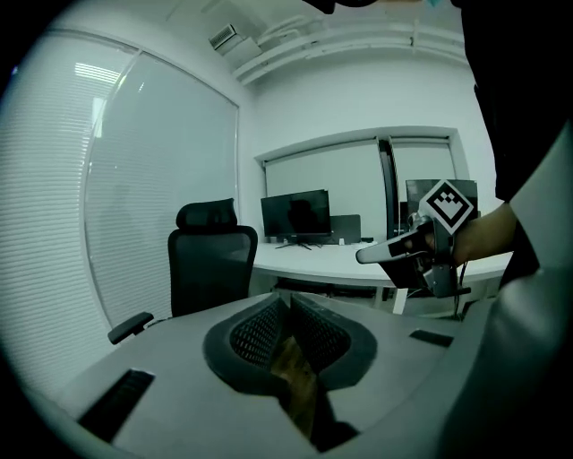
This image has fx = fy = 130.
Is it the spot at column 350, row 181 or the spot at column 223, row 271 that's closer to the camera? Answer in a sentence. In the comparison between the spot at column 350, row 181 and the spot at column 223, row 271, the closer to the camera is the spot at column 223, row 271.
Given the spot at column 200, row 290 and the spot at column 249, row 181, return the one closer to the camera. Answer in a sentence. In this photo, of the spot at column 200, row 290 and the spot at column 249, row 181, the one closer to the camera is the spot at column 200, row 290.
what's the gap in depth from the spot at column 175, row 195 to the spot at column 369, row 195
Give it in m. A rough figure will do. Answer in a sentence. Along the optical axis, the spot at column 369, row 195 is offset behind the spot at column 175, row 195 by 0.5 metres.
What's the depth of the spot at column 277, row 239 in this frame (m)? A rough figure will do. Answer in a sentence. From where the picture was taken, the spot at column 277, row 239 is about 1.5 metres away.
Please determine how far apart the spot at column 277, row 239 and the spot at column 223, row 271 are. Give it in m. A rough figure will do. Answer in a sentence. The Euclidean distance from the spot at column 277, row 239 to the spot at column 223, row 271 measures 0.9 metres.
